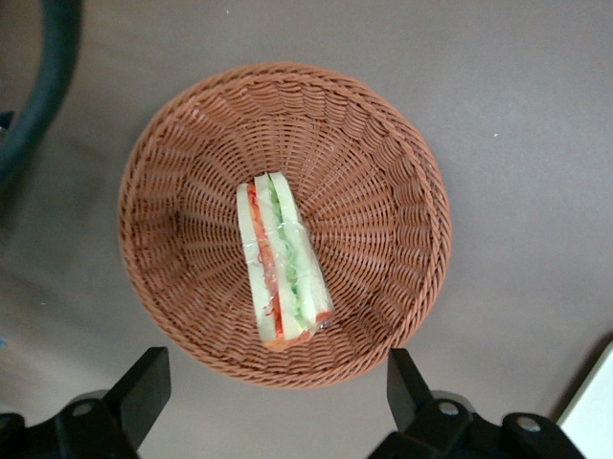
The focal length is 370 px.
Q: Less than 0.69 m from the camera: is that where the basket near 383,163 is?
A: yes
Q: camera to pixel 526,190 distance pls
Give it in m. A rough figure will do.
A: It's 0.34 m away.
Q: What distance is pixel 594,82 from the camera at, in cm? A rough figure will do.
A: About 32 cm from the camera.
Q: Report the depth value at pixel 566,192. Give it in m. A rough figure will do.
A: Looks like 0.34 m.
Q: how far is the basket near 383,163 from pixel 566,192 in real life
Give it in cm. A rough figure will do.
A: 17 cm
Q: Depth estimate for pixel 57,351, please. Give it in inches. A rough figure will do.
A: Looks like 17 in.
